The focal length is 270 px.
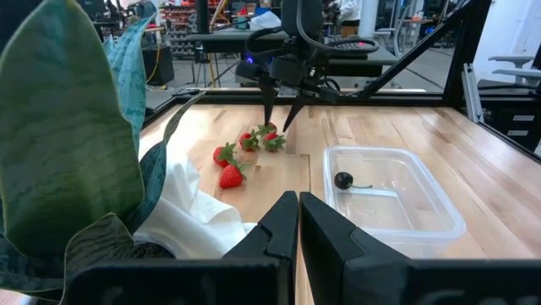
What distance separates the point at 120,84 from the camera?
174 millimetres

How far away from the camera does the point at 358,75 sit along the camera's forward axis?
1030 millimetres

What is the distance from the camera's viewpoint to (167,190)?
0.642ft

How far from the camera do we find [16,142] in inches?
2.95

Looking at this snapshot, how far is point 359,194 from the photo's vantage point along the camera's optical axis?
1.280 feet

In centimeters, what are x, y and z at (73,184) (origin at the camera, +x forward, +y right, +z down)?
(10.5, -7.7, 1.1)

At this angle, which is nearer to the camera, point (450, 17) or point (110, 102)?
point (110, 102)

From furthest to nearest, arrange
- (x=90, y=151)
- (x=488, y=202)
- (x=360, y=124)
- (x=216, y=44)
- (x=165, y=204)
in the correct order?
(x=216, y=44) > (x=360, y=124) > (x=488, y=202) > (x=165, y=204) > (x=90, y=151)

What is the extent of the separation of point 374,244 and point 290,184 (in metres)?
0.355

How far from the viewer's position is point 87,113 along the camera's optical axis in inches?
3.19

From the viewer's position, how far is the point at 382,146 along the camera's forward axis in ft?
1.735

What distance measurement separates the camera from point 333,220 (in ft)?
0.255

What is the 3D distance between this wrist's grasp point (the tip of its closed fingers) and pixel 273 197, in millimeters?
284

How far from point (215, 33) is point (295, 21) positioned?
0.840m

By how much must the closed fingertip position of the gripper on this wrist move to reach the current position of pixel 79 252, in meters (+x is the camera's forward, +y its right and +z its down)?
(0.012, -0.097, 0.025)

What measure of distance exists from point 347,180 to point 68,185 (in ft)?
1.133

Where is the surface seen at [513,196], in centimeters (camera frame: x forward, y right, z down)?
(38.5, 34.2, 5.8)

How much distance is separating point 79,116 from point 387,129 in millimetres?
603

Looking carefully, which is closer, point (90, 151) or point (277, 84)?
point (90, 151)

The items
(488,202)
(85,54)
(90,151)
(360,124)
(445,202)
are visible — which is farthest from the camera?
(360,124)

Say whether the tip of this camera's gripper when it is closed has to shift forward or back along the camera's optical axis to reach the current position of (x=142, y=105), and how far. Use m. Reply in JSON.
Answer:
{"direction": "forward", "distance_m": 0.068}

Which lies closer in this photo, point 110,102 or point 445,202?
point 110,102

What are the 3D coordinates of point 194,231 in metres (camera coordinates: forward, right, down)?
(0.199, -0.057, 0.056)

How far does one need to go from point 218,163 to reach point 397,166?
28.4 cm

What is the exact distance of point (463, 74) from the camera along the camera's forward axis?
0.666m

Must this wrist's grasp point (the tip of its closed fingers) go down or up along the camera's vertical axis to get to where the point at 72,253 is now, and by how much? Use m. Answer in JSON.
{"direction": "down", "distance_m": 0.024}
